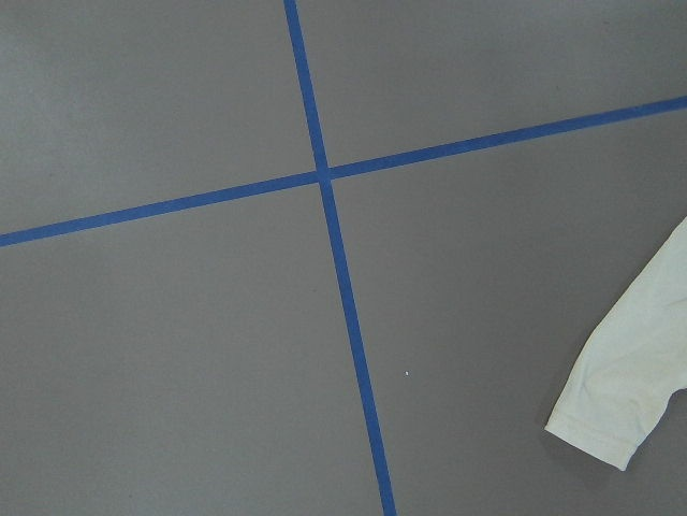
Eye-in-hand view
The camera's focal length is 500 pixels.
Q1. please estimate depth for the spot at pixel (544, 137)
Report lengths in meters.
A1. 0.411 meters

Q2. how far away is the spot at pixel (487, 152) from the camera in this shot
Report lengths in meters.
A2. 0.411 meters

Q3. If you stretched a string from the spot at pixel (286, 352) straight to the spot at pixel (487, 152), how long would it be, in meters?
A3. 0.233 meters

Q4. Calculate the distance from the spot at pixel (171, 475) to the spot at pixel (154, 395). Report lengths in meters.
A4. 0.066 meters

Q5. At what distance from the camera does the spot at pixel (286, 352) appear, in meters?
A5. 0.406 meters

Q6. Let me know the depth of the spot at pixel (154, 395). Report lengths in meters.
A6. 0.407 meters

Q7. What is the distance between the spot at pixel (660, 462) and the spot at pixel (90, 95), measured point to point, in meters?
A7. 0.555 meters

